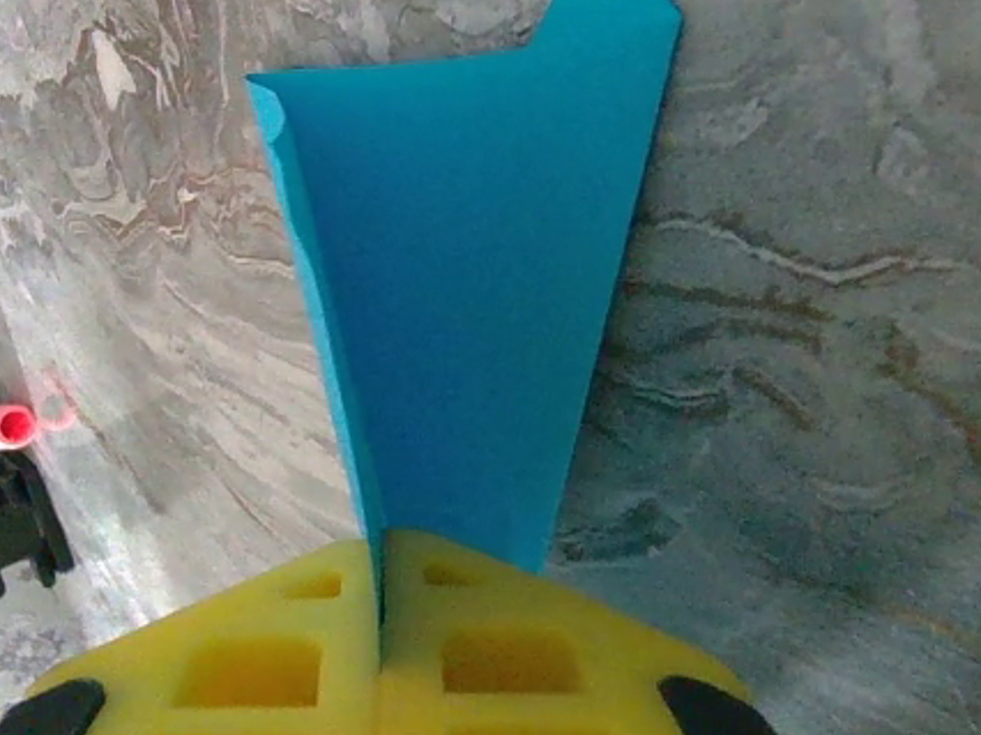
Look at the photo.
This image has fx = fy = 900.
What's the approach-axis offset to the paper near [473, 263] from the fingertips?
About 0.8 cm.

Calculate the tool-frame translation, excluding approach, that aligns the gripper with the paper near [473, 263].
Shift 0.9 cm to the right and 3.3 cm up.

